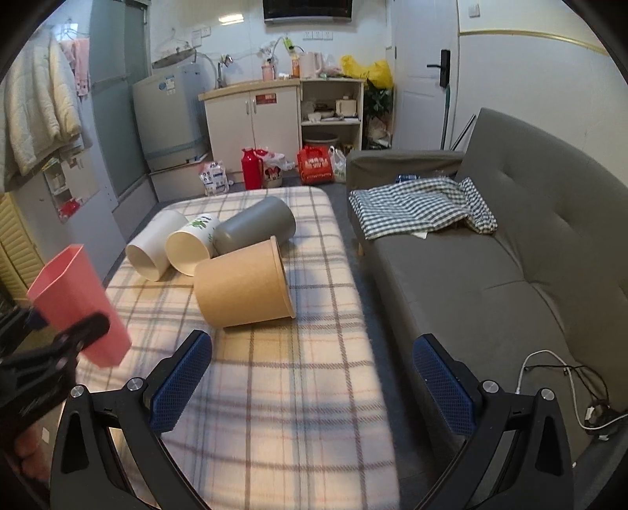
Along the camera's viewing axis, the grey sofa at (490, 274) is 57.3 cm out.
In the comparison between the checked cloth at (420, 206) and the table at (274, 392), the closer to the camera is the table.
Of the surface at (190, 75) and the surface at (128, 283), the lower depth value goes to the surface at (128, 283).
The depth of the surface at (313, 84) is 153.9 cm.
Measured from the camera, the surface at (325, 256) is 33.8 cm away.
The depth of the surface at (164, 95) is 115.5 cm.
